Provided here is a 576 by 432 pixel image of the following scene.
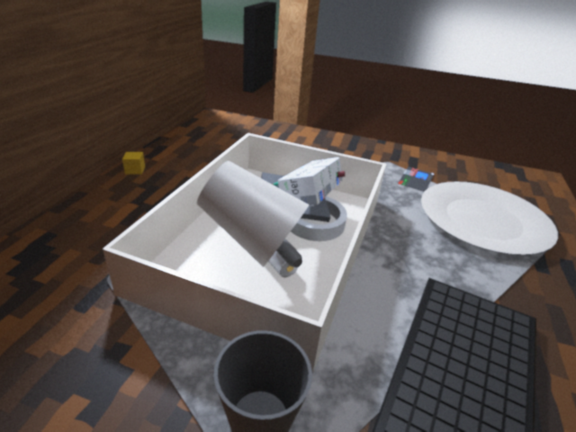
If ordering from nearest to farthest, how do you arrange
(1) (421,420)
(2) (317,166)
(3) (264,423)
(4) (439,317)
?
(3) (264,423)
(1) (421,420)
(4) (439,317)
(2) (317,166)

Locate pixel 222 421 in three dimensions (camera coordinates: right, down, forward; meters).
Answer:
(-0.061, 0.193, 0.363)

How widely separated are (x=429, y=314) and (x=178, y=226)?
0.362m

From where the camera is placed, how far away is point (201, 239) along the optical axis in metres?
0.577

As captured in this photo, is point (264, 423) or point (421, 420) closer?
point (264, 423)

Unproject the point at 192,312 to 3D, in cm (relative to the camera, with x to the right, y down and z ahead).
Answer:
(-10.9, 10.9, 43.7)

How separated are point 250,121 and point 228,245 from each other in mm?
510

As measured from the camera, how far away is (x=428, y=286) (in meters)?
0.517

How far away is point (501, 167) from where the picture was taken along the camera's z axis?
0.870 m

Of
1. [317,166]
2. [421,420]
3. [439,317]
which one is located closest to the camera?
[421,420]

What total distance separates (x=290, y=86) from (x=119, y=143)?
1.345 metres

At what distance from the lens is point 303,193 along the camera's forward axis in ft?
1.624

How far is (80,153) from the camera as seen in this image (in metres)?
0.663

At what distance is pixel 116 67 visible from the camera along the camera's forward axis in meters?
0.698

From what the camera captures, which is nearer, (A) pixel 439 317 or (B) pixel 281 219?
(B) pixel 281 219

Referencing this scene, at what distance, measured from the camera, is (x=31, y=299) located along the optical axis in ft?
1.528

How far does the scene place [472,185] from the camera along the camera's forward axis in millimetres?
758

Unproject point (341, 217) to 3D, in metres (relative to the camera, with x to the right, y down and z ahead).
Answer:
(0.083, 0.002, 0.611)

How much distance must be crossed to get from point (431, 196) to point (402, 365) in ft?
1.255

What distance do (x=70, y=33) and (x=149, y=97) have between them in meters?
0.231

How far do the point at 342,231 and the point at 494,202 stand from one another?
0.317 metres

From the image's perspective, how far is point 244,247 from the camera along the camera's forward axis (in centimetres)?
44.1
